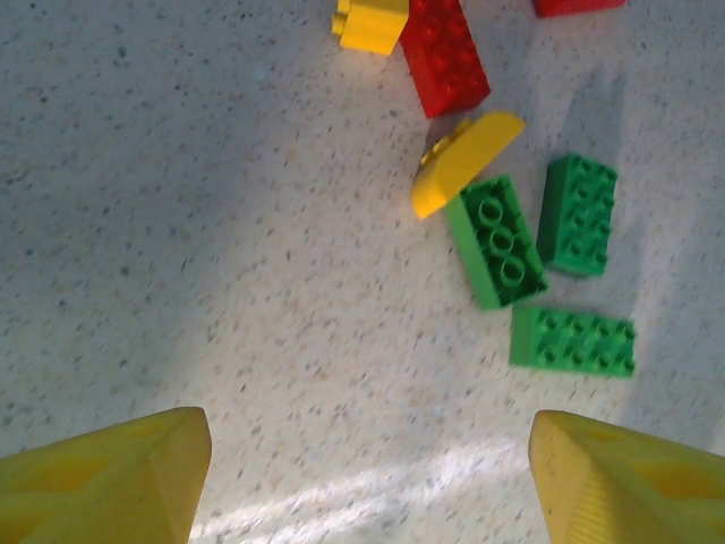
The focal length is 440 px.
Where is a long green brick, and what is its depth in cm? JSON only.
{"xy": [564, 340], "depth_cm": 22.4}
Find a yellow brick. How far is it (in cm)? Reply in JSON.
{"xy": [457, 159], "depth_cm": 20.8}
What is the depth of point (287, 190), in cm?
21.9
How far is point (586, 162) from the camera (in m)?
0.240
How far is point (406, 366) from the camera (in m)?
0.222
